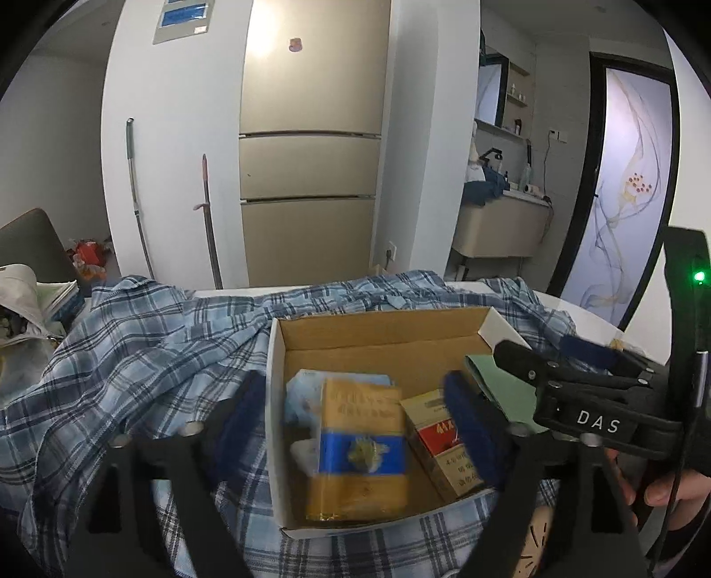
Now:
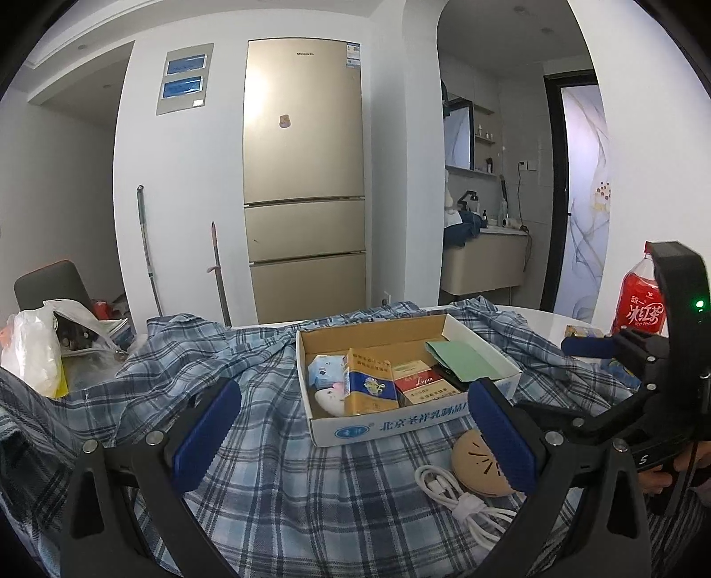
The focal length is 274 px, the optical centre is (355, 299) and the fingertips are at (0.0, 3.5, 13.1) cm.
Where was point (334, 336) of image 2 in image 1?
[330, 329]
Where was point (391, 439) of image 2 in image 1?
[406, 526]
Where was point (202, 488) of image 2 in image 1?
out of view
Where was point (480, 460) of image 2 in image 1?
[524, 565]
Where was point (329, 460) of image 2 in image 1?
[312, 562]
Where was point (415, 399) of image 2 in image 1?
[452, 471]
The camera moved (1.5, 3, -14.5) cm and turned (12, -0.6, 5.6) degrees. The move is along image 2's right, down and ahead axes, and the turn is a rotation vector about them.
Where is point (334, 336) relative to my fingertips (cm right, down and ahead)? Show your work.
In image 1: (330, 329)
Lens distortion: small
Corrected for the turn = (330, 329) rotated by (-12, 0.6, -5.6) degrees = (338, 392)
Shift in y = 392 - 336 = 56 px
Pixels from centre = 392 - 299 = 93 px
Depth = (focal length · move down - pixels from centre · move ahead) / shift = (274 · 3 - 93 · (-14.5)) / 56 = (822 - (-1348.5)) / 56 = 2170.5 / 56 = 38.8 cm
Right of the camera = (x - centre x) · depth / focal length = (334 - 355) · 38.8 / 274 = -3.0 cm
Down from the camera = (y - centre y) · depth / focal length = (336 - 299) · 38.8 / 274 = 5.2 cm
From the fingertips = (right, down, depth) - fingertips = (-3.0, 5.2, 38.8) - (0.0, 3.5, 13.1) = (-3.0, 1.7, 25.7) cm
Would the fingertips close on that exact spot? no
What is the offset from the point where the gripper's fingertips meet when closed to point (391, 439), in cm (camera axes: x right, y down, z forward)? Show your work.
In image 1: (406, 526)
Lens distortion: too large to triangulate
Depth by eye ≈ 24.4 cm
Right of the camera ≈ 3.6 cm
Down from the camera ≈ 13.8 cm
From the fingertips = (right, down, depth) - fingertips = (3.6, 13.8, 24.4) - (0.0, 3.5, 13.1) = (3.6, 10.3, 11.3) cm
Would the fingertips close on that exact spot? no
